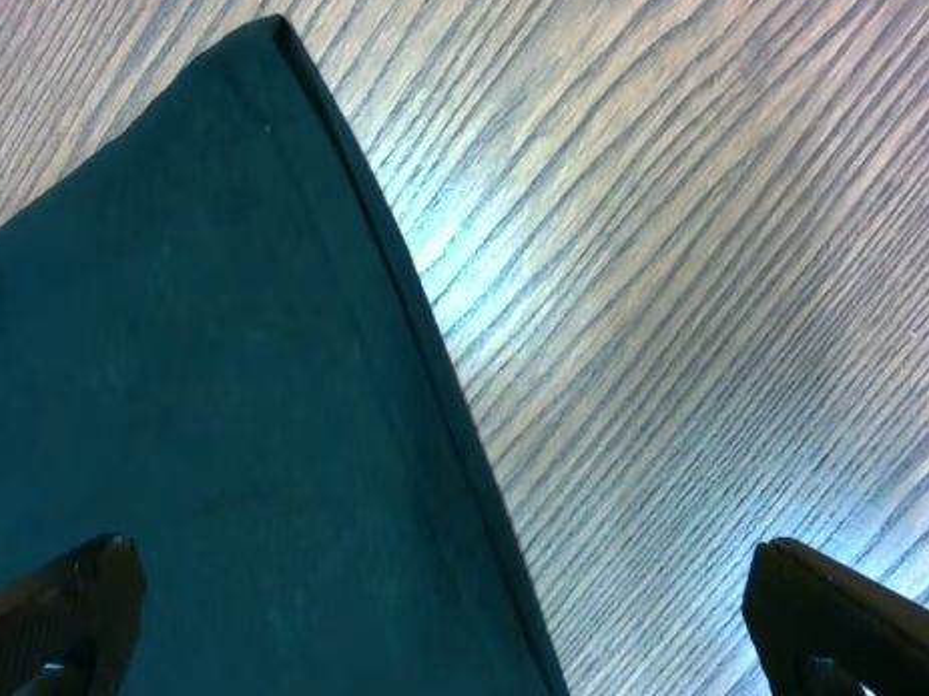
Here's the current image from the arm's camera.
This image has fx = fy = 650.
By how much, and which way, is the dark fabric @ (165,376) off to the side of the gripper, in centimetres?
Left: 9.7 cm.
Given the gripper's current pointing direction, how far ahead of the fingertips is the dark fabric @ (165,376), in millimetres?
125 mm.
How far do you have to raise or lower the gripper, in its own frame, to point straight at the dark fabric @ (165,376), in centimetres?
Down: 3.6 cm.
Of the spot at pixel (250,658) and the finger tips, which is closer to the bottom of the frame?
The spot at pixel (250,658).
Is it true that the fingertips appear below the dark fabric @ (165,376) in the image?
Yes.
